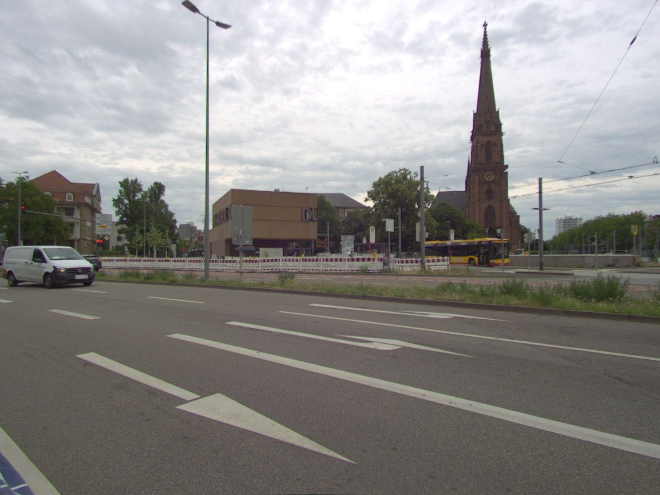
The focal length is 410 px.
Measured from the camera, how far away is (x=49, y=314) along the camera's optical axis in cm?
999

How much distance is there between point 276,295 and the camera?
13.3 m

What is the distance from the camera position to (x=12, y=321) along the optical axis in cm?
913

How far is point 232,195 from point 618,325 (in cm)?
3593

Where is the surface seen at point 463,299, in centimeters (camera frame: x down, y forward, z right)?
(128, 1068, 338)

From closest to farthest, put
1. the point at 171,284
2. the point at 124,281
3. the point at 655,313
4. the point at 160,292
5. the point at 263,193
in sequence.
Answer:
the point at 655,313 → the point at 160,292 → the point at 171,284 → the point at 124,281 → the point at 263,193

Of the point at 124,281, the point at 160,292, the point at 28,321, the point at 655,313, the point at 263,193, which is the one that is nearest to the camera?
the point at 655,313

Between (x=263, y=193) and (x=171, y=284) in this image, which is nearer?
(x=171, y=284)

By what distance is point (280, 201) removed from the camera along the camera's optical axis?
41765mm

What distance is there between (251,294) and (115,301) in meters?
4.26

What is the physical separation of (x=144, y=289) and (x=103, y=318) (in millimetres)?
8159

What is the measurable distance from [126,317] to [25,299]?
703cm

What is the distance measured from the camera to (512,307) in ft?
30.7

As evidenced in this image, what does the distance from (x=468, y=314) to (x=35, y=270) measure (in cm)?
1836

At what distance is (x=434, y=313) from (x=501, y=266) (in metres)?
35.2

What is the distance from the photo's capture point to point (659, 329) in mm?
7126

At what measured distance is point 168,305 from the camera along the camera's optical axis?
11.5 meters

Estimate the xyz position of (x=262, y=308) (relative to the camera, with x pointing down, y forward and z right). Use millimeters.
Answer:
(1511, 10446, -1717)

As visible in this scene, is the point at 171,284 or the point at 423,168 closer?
the point at 171,284

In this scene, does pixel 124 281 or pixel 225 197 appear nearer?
pixel 124 281

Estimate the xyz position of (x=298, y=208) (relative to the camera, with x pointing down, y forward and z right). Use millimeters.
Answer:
(-3927, 42591, -3291)

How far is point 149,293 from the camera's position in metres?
15.2

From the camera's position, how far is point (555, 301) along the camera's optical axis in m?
9.69
